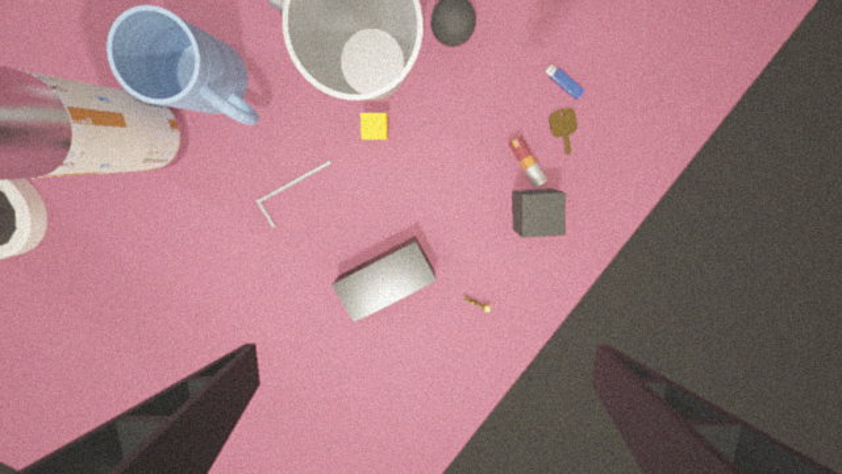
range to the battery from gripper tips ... 285 mm.
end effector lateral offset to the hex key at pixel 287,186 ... Left: 136 mm.
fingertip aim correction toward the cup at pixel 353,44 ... Left: 66 mm, then up: 157 mm.
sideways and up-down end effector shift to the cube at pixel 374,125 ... Left: 46 mm, then up: 85 mm.
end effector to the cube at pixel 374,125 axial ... 253 mm.
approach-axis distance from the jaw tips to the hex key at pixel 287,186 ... 270 mm.
